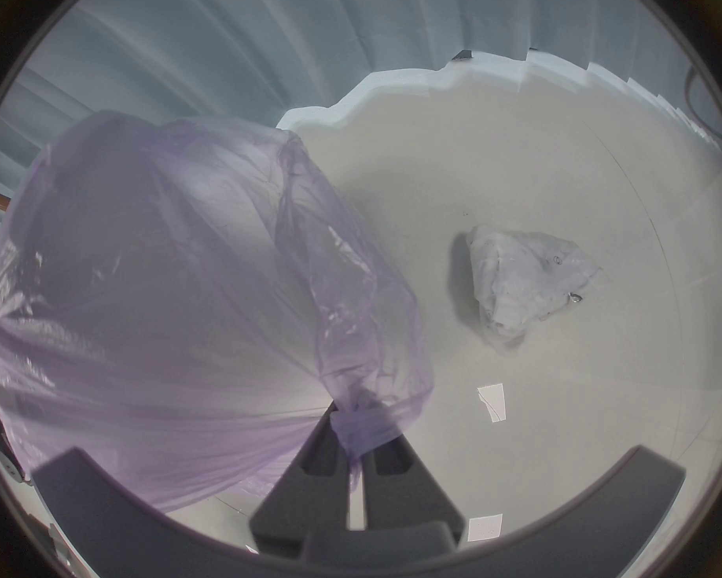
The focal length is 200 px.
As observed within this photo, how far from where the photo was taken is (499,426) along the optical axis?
14.5cm

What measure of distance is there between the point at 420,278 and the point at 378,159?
0.609 feet

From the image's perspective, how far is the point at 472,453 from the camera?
14.6 cm

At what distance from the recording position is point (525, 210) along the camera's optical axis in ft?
0.586

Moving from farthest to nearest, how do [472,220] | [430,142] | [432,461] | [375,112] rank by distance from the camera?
[375,112]
[430,142]
[472,220]
[432,461]

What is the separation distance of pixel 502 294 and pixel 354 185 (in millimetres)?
231

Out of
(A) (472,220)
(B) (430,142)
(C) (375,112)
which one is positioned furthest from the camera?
(C) (375,112)

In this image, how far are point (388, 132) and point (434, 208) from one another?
162 mm

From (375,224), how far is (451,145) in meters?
0.156

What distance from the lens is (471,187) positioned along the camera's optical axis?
0.207 m

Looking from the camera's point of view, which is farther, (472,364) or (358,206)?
(358,206)

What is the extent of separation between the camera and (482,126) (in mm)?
214

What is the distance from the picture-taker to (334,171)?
0.283 metres

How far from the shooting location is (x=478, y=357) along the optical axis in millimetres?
171

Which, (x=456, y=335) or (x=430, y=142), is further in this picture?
(x=430, y=142)

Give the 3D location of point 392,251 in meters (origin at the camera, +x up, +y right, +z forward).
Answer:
(0.042, 0.036, 0.226)

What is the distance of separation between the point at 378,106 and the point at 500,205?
28.2 cm

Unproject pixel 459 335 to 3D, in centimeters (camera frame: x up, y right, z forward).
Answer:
(-4.5, 9.6, 18.2)

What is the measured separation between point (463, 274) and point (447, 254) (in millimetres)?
27

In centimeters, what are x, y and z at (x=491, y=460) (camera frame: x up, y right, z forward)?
(-16.5, 12.8, 13.6)

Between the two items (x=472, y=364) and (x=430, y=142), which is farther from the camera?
(x=430, y=142)

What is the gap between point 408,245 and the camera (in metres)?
0.221

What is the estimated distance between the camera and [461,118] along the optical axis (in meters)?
0.228
